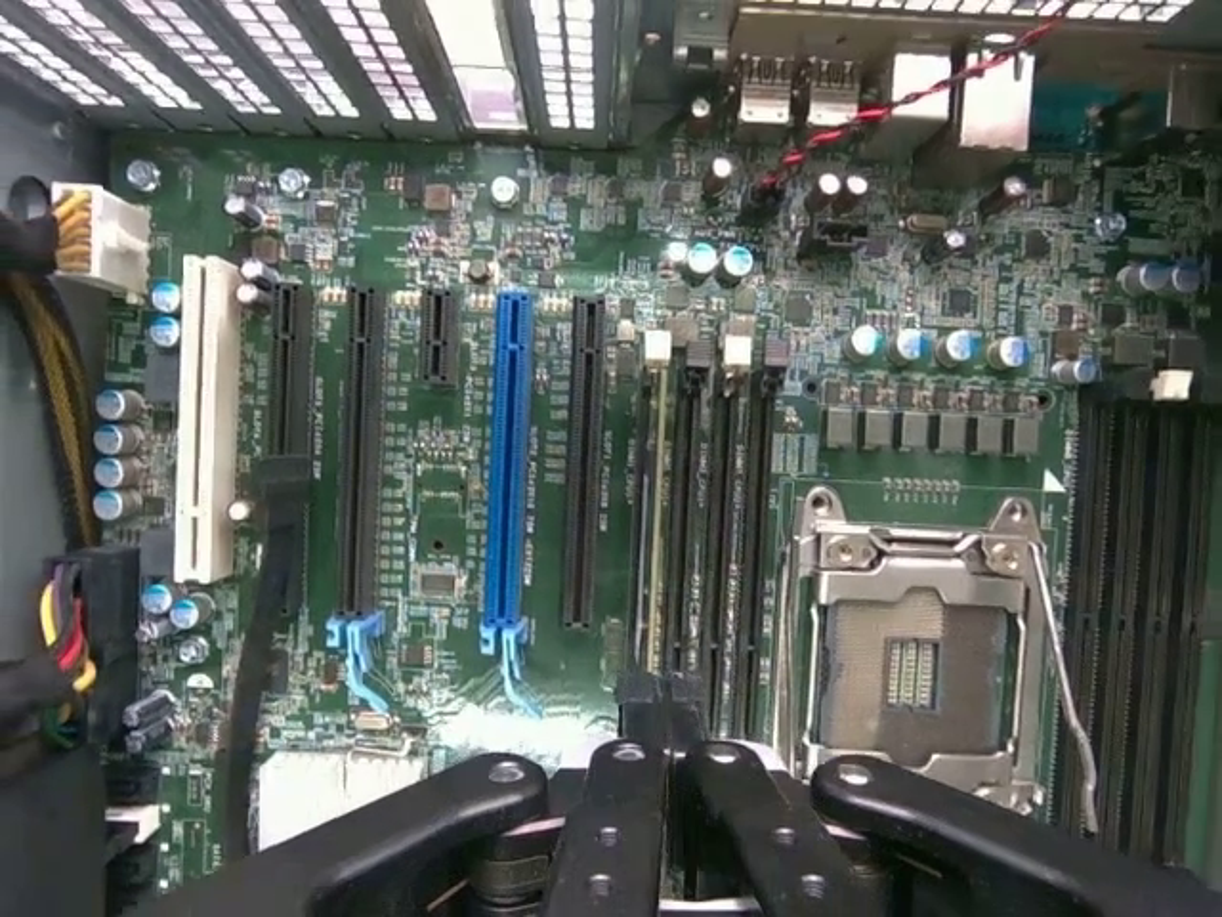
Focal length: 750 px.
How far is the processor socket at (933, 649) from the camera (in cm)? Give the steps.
True span ≈ 6.7 cm
Endpoints: (808, 646), (1041, 652)
Span in pixels = sqrt((1041 - 808)^2 + (652 - 646)^2) = 233 px
Distance from the camera = focal length * true span / span in pixels = 750 * 6.7 / 233 = 21.6 cm
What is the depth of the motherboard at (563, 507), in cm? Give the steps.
True span ≈ 27.0 cm
Endpoints: (106, 511), (1074, 504)
Span in pixels = sqrt((1074 - 106)^2 + (511 - 504)^2) = 968 px
Distance from the camera = focal length * true span / span in pixels = 750 * 27.0 / 968 = 20.9 cm
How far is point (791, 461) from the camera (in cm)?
21.1
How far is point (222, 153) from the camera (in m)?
0.207
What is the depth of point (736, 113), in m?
0.198
